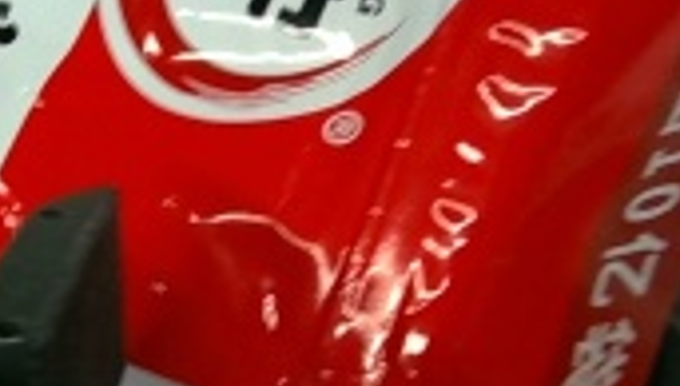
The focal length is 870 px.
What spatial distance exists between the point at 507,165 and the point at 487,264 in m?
0.014

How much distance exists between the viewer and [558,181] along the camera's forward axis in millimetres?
111

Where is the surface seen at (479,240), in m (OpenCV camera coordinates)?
(0.017, 0.006, 0.111)

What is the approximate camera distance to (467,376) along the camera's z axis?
103 millimetres

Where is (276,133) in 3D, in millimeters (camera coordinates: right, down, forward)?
(-9, -9, 124)

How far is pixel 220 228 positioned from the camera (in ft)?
0.390

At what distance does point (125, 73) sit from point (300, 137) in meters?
0.031

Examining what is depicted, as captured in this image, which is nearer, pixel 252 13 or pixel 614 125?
pixel 614 125

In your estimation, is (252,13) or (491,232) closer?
(491,232)

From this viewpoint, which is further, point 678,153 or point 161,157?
point 161,157

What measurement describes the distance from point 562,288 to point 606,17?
0.136ft

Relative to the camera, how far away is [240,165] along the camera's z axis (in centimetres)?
12.3

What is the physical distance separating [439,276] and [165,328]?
3.7 centimetres

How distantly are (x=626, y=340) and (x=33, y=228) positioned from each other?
0.185ft

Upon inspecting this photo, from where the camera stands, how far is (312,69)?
12.7 cm

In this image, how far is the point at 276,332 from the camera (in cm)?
11.2

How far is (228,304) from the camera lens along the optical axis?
114mm

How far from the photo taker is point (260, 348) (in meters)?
0.111

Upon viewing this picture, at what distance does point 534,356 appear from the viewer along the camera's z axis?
0.329 ft

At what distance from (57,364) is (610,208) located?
6.6cm

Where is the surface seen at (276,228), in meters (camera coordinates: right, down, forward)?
(-0.009, 0.005, 0.118)
